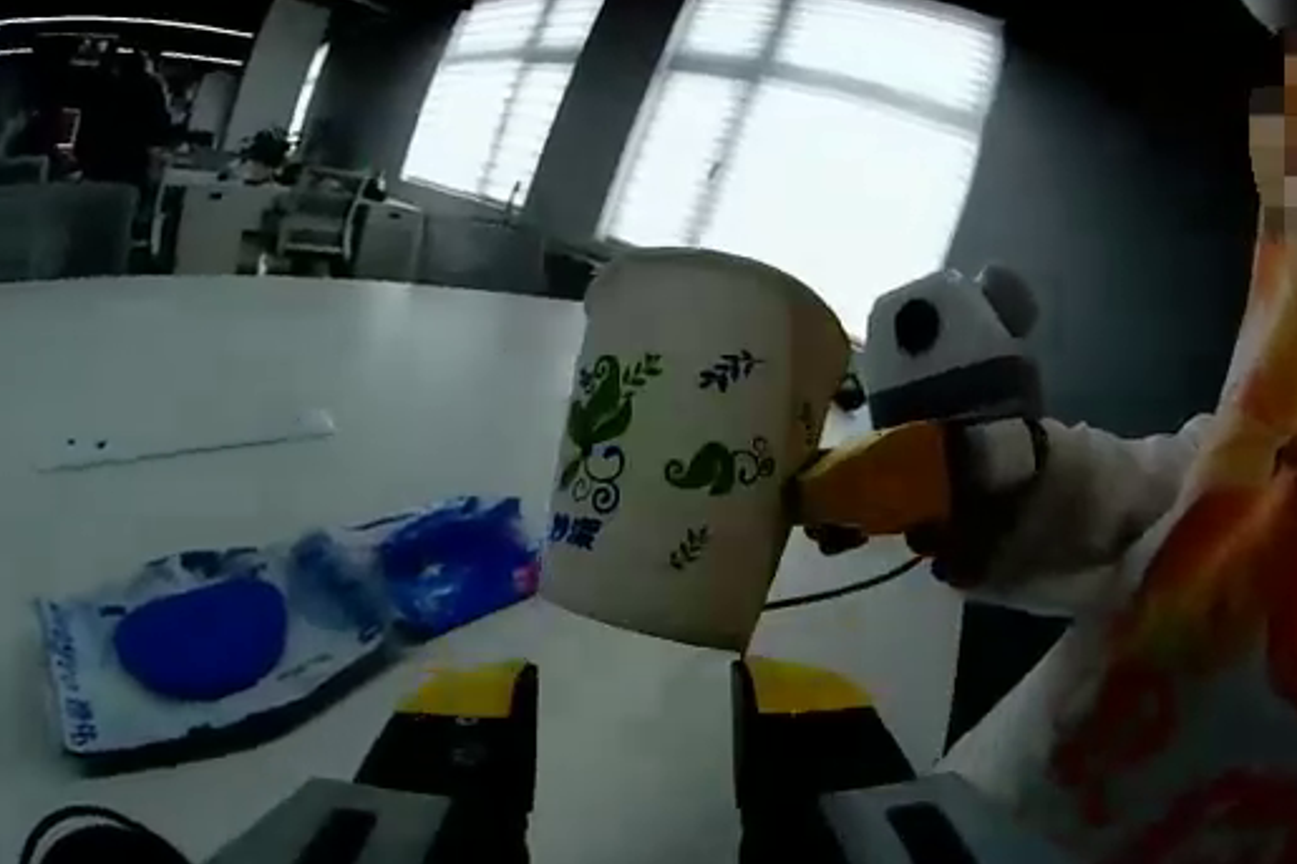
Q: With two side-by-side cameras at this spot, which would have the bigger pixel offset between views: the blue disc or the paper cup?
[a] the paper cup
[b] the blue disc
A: [a] the paper cup
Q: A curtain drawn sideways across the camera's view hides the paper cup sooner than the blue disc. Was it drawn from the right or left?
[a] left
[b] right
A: [b] right
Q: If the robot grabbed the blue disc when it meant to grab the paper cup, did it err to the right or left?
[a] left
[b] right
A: [a] left
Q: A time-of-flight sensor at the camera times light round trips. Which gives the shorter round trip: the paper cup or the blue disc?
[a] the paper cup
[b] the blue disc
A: [a] the paper cup
